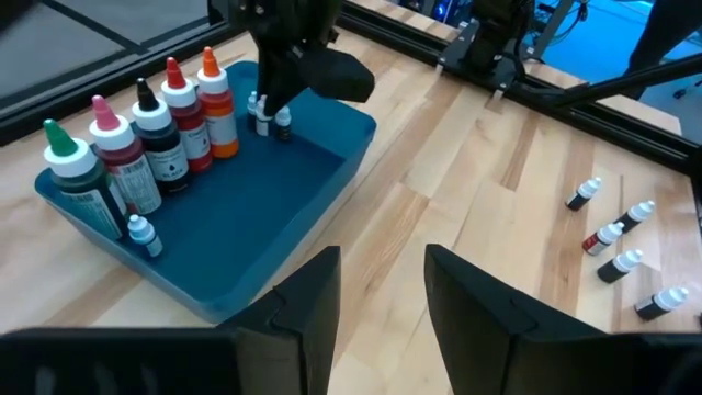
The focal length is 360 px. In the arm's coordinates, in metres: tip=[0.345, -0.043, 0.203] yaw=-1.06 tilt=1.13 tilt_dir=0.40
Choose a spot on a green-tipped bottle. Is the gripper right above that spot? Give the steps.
Green-tipped bottle: at (83, 181)
Where the gripper would land: below the picture
Error right in the picture ≈ -0.185 m
Error up in the picture ≈ 0.128 m
Picture right, in the arm's axes = (cos(yaw), sin(yaw)) = (cos(-1.06), sin(-1.06)) = (0.489, -0.872)
Picture up, in the arm's axes = (-sin(yaw), cos(yaw)) = (0.872, 0.489)
Move = error right × picture right + error up × picture up = -0.185 × (0.489, -0.872) + 0.128 × (0.872, 0.489) = (0.021, 0.224) m
Goal = tip + move = (0.345, -0.043) + (0.021, 0.224) = (0.366, 0.181) m
Length of the move = √(0.021² + 0.224²) = 0.225 m
Lined up (within 0.02 m)? 0.225 ≥ 0.02, so no
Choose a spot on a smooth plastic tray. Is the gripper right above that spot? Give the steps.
Smooth plastic tray: at (233, 224)
Where the gripper would land: below the picture
Error right in the picture ≈ -0.088 m
Error up in the picture ≈ 0.165 m
Picture right, in the arm's axes = (cos(yaw), sin(yaw)) = (cos(-1.06), sin(-1.06)) = (0.489, -0.872)
Picture up, in the arm's axes = (-sin(yaw), cos(yaw)) = (0.872, 0.489)
Move = error right × picture right + error up × picture up = -0.088 × (0.489, -0.872) + 0.165 × (0.872, 0.489) = (0.101, 0.157) m
Goal = tip + move = (0.345, -0.043) + (0.101, 0.157) = (0.446, 0.114) m
Length of the move = √(0.101² + 0.157²) = 0.187 m
Lined up (within 0.02 m)? 0.187 ≥ 0.02, so no
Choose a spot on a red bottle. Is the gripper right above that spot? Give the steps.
Red bottle: at (181, 99)
Where the gripper would land: below the picture
Error right in the picture ≈ -0.143 m
Error up in the picture ≈ 0.220 m
Picture right, in the arm's axes = (cos(yaw), sin(yaw)) = (cos(-1.06), sin(-1.06)) = (0.489, -0.872)
Picture up, in the arm's axes = (-sin(yaw), cos(yaw)) = (0.872, 0.489)
Move = error right × picture right + error up × picture up = -0.143 × (0.489, -0.872) + 0.220 × (0.872, 0.489) = (0.122, 0.232) m
Goal = tip + move = (0.345, -0.043) + (0.122, 0.232) = (0.467, 0.189) m
Length of the move = √(0.122² + 0.232²) = 0.262 m
Lined up (within 0.02 m)? 0.262 ≥ 0.02, so no
